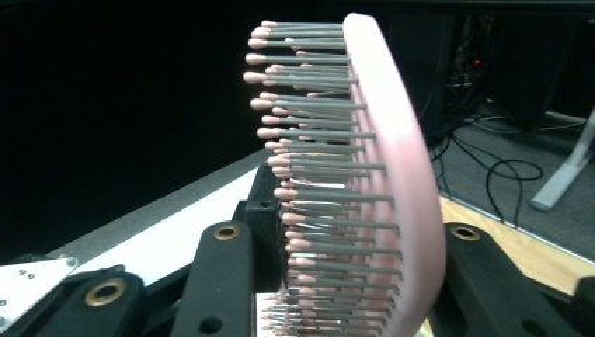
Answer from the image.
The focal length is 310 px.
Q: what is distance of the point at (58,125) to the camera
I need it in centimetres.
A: 99.3 cm
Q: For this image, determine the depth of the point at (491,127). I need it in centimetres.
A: 175.1 cm
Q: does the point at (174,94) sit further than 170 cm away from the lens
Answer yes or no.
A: no
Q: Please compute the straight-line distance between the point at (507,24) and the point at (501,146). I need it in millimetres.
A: 632 mm
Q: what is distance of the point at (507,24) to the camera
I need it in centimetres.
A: 156.9 cm
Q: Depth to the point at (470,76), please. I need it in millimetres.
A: 1704 mm
